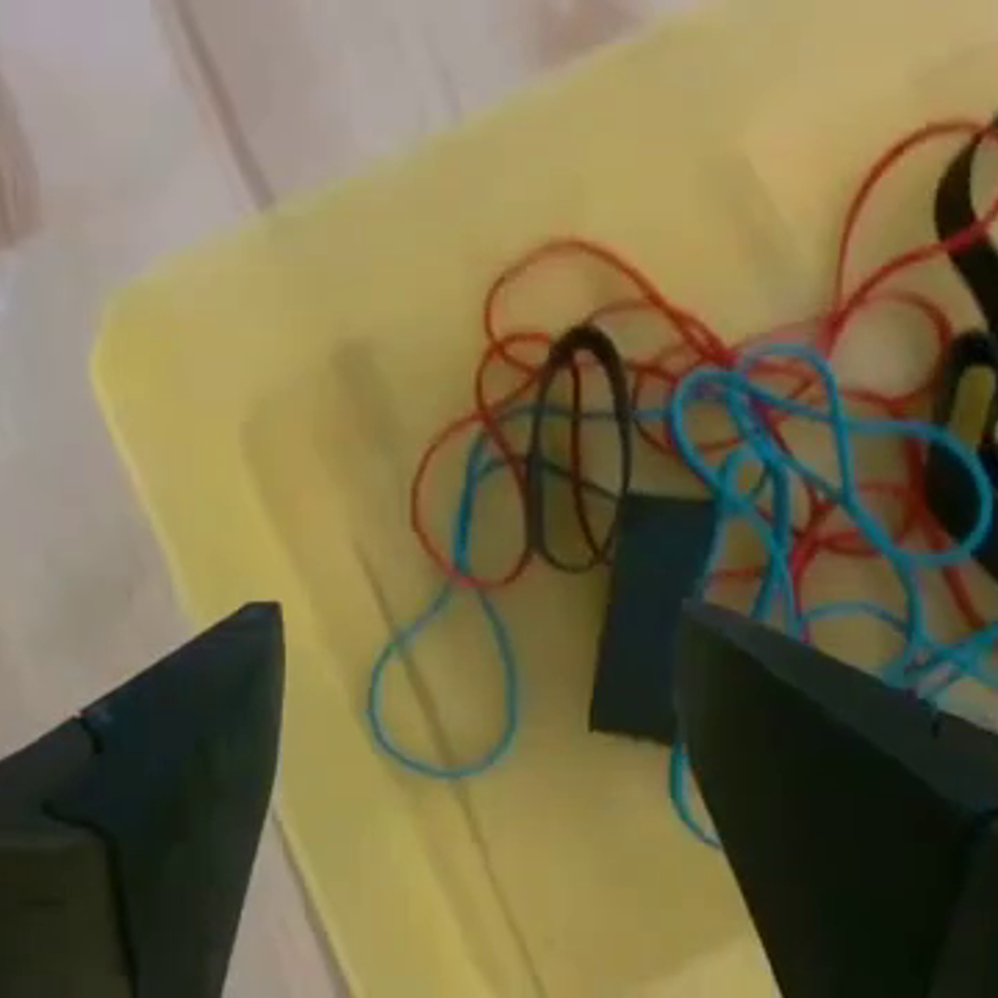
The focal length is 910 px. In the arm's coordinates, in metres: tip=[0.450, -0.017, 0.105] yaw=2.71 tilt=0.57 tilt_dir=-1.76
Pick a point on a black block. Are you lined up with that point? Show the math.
Black block: pixel (644, 625)
Spot straight below the gripper: (530, 661)
Gap right in the image ≈ 0.026 m
Gap up in the image ≈ 0.008 m
Image right, in the arm's axes = (cos(yaw), sin(yaw)) = (cos(2.71), sin(2.71)) = (-0.908, 0.418)
Image up, in the arm's axes = (-sin(yaw), cos(yaw)) = (-0.418, -0.908)
Move = gap right × image right + gap up × image up = 0.026 × (-0.908, 0.418) + 0.008 × (-0.418, -0.908) = (-0.027, 0.004) m
Goal = tip + move = (0.450, -0.017) + (-0.027, 0.004) = (0.423, -0.013) m
Distance to move = √((-0.027)² + 0.004²) = 0.027 m
Lined up (within 0.02 m)? 0.027 ≥ 0.02, so no
